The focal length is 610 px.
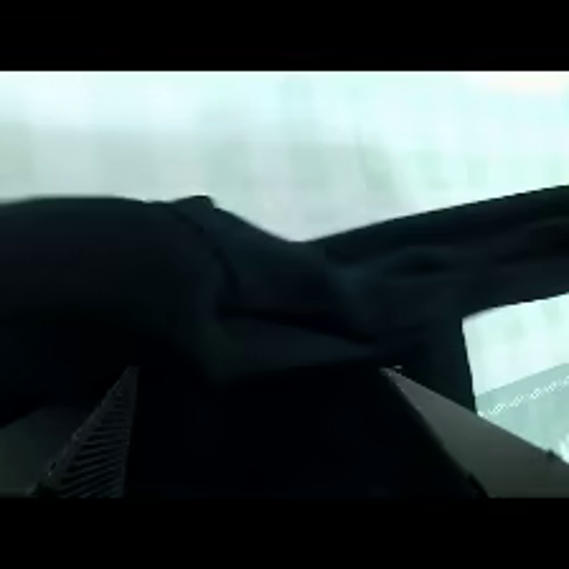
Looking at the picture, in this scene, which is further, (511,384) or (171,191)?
(511,384)

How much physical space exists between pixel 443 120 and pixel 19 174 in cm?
40.2

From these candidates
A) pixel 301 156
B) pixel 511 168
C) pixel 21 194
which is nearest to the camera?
pixel 21 194

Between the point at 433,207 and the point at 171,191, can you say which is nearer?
the point at 171,191

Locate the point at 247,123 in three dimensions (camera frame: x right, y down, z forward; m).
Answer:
(-0.013, -0.124, 0.440)

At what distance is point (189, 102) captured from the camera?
0.413 m

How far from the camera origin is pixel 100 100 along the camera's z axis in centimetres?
37.5

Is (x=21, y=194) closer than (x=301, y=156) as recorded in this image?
Yes

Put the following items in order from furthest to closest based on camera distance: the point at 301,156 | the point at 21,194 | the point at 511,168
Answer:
the point at 511,168, the point at 301,156, the point at 21,194

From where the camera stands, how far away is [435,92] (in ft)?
1.899

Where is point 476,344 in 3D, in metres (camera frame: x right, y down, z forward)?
(0.191, 0.045, 0.552)

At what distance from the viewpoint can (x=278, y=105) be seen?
460 millimetres

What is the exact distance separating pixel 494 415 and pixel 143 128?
1.278 feet

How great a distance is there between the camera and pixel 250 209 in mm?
429

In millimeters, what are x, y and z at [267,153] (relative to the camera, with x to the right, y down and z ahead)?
(2, -103, 447)

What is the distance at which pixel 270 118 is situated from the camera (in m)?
0.454

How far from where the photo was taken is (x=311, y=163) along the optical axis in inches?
18.55

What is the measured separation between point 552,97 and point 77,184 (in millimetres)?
594

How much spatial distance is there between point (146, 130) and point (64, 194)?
0.238 ft

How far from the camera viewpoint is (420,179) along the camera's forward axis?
21.55 inches

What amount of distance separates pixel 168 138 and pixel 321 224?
0.135 metres

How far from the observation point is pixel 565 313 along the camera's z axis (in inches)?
25.47

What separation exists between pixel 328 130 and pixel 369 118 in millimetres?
53
